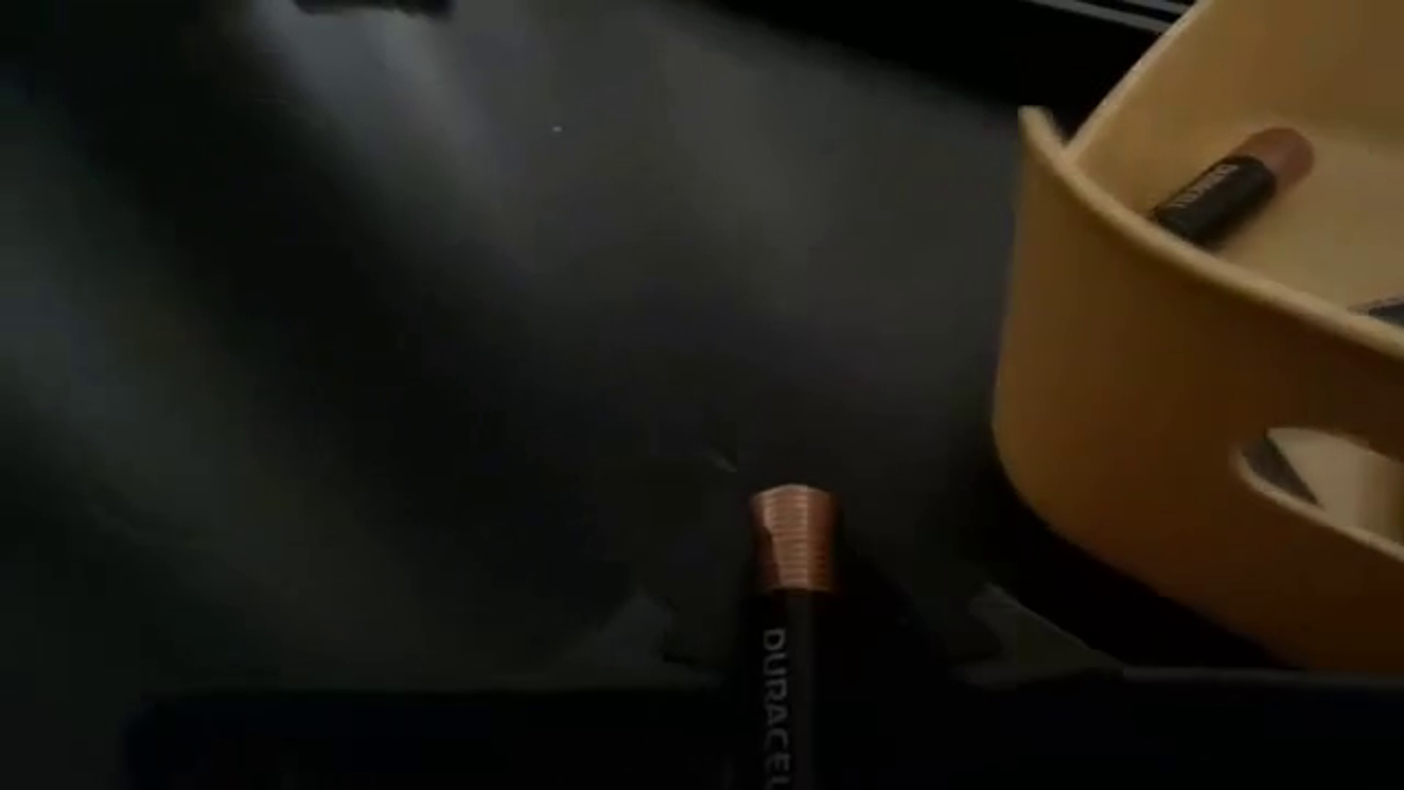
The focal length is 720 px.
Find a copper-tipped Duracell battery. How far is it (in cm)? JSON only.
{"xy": [1264, 165], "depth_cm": 13.6}
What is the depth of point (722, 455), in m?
0.12
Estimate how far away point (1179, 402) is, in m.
0.08
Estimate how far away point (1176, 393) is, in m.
0.08
